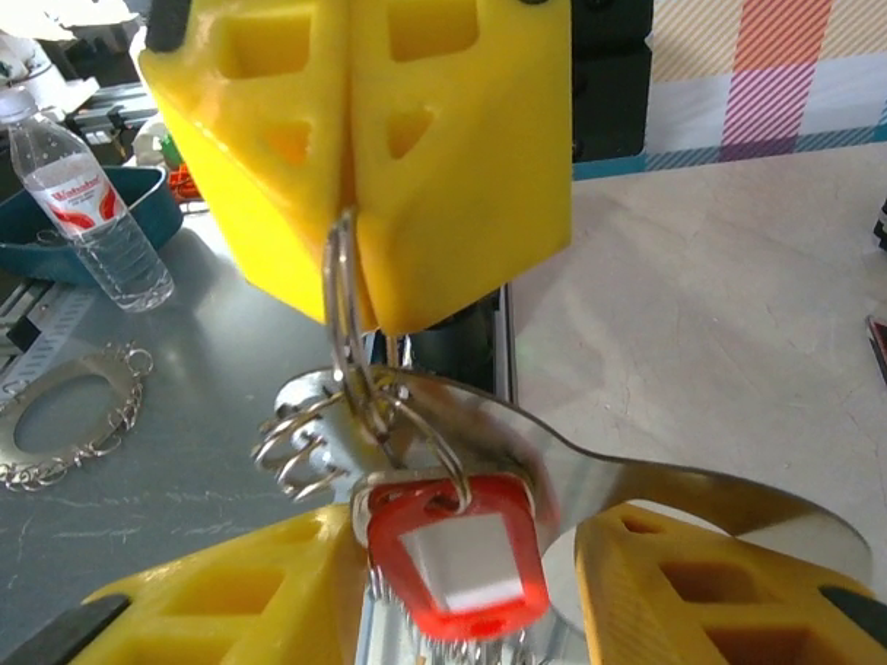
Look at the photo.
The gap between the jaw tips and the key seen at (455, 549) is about 1 centimetre.
